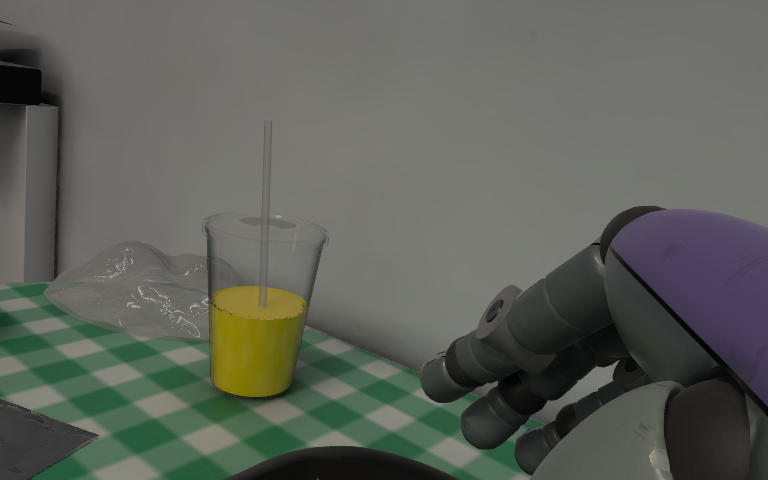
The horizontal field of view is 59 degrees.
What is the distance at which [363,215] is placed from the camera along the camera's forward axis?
629mm

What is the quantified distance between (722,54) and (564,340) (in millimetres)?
380

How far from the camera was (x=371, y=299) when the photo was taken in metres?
0.635

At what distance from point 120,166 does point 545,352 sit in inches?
30.34

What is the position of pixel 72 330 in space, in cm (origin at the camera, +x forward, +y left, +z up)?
(58.2, 26.5, -7.7)

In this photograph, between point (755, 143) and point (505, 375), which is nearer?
point (505, 375)

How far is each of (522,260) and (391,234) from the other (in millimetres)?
126

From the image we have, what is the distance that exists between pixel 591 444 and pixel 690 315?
0.022 meters

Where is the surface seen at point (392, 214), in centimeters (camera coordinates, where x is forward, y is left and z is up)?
(61.1, -0.8, 2.3)

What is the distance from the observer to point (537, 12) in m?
0.516

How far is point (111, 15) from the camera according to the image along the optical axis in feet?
2.642

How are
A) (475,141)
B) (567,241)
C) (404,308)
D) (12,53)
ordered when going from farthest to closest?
(12,53) > (404,308) > (475,141) > (567,241)

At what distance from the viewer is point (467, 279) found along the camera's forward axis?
0.575 m

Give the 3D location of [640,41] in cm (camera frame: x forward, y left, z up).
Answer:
(47.7, -17.9, 13.8)

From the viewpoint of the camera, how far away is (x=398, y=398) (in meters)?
0.543

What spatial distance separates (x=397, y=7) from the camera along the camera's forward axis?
0.584m

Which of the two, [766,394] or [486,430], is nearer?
[766,394]

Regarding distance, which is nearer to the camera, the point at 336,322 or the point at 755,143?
the point at 755,143

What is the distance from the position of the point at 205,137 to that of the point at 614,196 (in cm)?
44.0

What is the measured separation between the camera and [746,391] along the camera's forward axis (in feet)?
0.241

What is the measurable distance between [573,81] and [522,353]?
15.40 inches

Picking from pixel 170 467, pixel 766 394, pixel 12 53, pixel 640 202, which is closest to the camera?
pixel 766 394

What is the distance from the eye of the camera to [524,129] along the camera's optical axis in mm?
532
